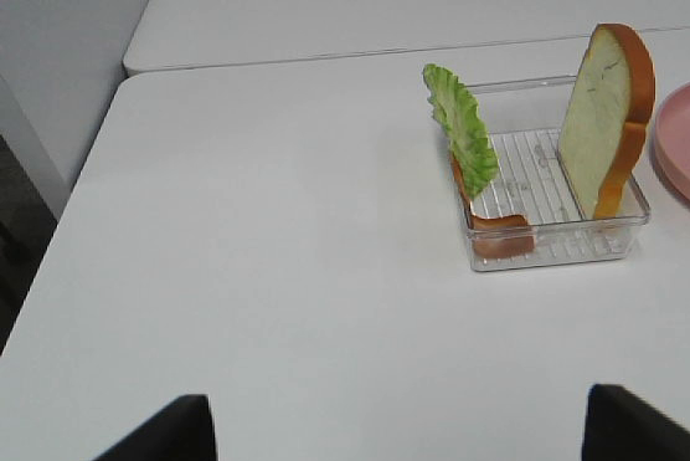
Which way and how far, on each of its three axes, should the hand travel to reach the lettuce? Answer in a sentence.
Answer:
Go 5.2 cm right, 2.3 cm up and 39.9 cm forward.
